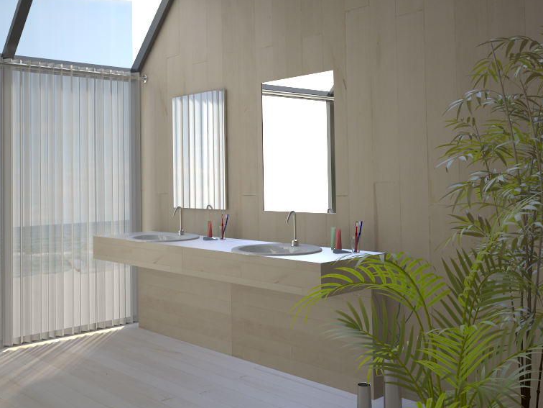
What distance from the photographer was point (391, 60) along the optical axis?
137 inches

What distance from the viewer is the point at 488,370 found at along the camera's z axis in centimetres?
316

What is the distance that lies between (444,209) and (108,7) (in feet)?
44.1

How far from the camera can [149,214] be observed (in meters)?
5.36

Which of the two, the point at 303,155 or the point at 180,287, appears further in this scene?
the point at 180,287

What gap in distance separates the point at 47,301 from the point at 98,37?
11.3 metres

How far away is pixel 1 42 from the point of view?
1396 centimetres

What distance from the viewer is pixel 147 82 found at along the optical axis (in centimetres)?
532

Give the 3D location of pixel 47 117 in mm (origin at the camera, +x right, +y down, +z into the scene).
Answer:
(-1690, -651, 4770)

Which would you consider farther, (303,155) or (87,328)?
(87,328)

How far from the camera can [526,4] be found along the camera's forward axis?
2899 millimetres

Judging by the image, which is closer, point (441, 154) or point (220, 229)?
point (441, 154)

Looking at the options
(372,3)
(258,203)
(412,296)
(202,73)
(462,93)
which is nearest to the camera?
(412,296)

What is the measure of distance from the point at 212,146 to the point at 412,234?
5.93ft

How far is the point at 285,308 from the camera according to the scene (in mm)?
3995

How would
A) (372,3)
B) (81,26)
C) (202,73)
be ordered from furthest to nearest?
(81,26)
(202,73)
(372,3)

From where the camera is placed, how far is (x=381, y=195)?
11.7 feet

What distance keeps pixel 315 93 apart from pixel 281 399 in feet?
5.87

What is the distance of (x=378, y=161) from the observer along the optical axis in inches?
141

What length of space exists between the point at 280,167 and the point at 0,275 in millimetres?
2160

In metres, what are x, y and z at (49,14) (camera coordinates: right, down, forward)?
(-5.13, -4.35, 14.39)

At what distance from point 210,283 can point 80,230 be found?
3.92 feet

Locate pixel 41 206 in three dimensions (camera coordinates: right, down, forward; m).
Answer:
(-1.73, 0.02, 4.81)
